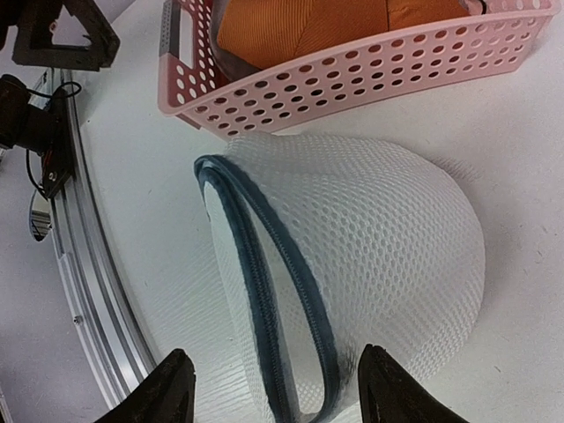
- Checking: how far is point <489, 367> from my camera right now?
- 6.2 inches
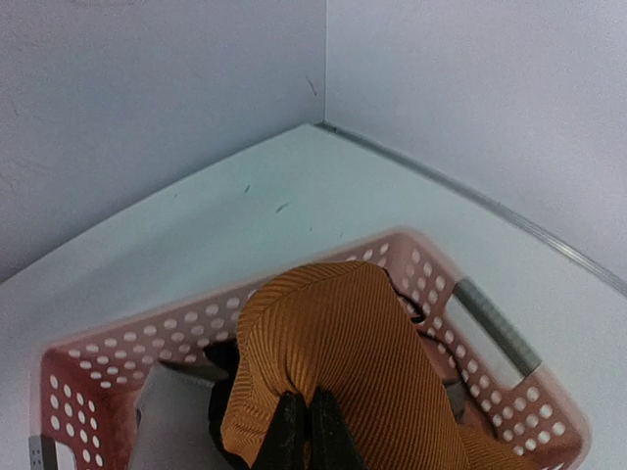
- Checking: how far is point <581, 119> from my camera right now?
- 11.5 inches
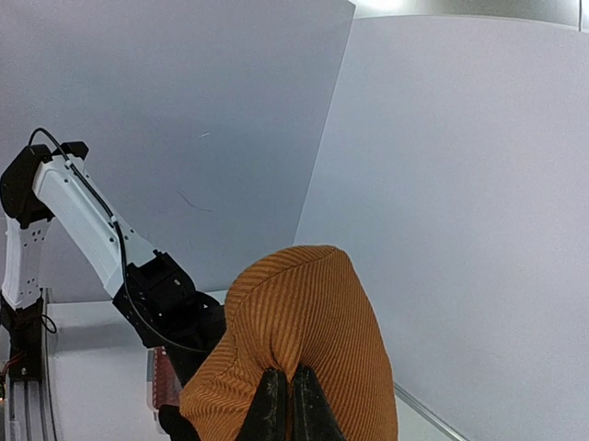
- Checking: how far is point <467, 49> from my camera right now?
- 23.1 inches
